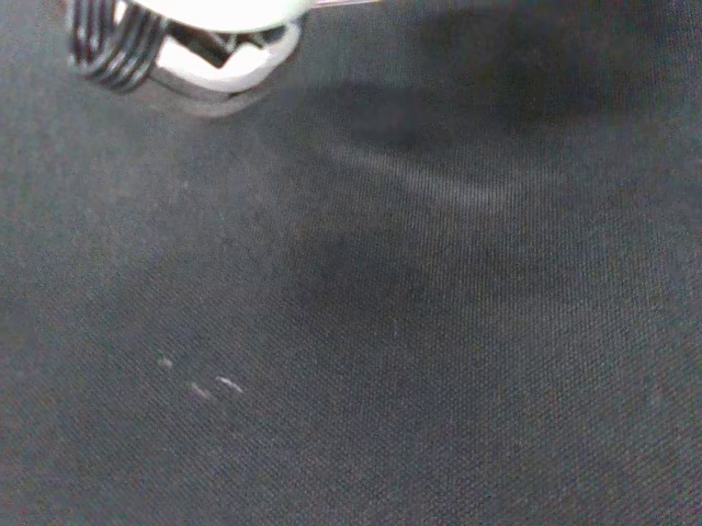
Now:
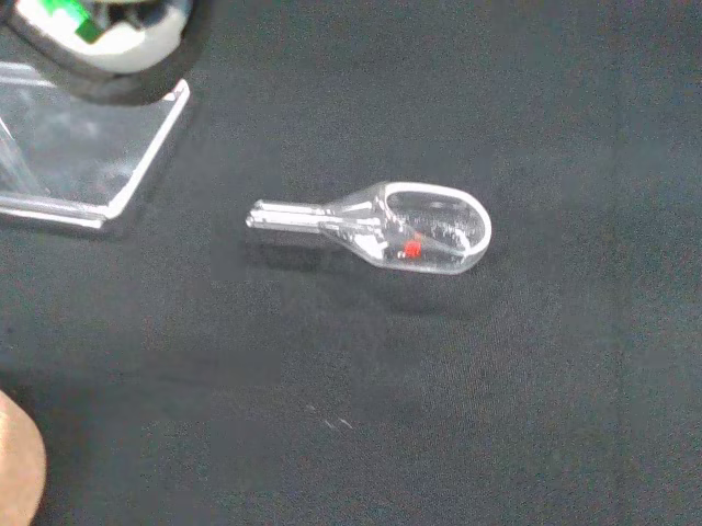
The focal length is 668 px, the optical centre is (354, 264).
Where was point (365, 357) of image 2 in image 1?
[262, 263]
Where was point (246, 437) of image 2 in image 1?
[53, 440]
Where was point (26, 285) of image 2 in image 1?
out of view
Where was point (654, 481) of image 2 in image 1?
out of view
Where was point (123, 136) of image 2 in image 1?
out of view
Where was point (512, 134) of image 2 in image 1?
out of view
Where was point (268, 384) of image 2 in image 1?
[91, 335]
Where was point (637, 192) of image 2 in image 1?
out of view
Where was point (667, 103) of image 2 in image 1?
out of view
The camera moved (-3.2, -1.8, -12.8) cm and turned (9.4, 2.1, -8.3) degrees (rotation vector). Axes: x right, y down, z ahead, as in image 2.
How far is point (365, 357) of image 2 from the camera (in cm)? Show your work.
In image 1: (262, 263)
Lens distortion: small
Corrected for the turn = (262, 263) rotated by (-9.4, -2.1, 8.3) degrees = (229, 358)
Parallax in x = 229 - 365 = -136 px
Pixels from centre = 229 - 354 = -125 px
Depth = (focal length * move right - pixels from centre * move ahead) / parallax = (668 * (-3.2) - (-125) * (-12.8)) / (-136) = (-2137.6 - 1600) / (-136) = -3737.6 / (-136) = 27.5 cm
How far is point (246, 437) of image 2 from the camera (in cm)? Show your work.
In image 1: (53, 440)
Lens distortion: small
Corrected for the turn = (53, 440) rotated by (-9.4, -2.1, 8.3) degrees = (-27, 516)
Parallax in x = -27 - 246 = -273 px
Pixels from centre = -27 - 354 = -381 px
Depth = (focal length * move right - pixels from centre * move ahead) / parallax = (668 * (-3.2) - (-381) * (-12.8)) / (-273) = (-2137.6 - 4876.8) / (-273) = -7014.4 / (-273) = 25.7 cm
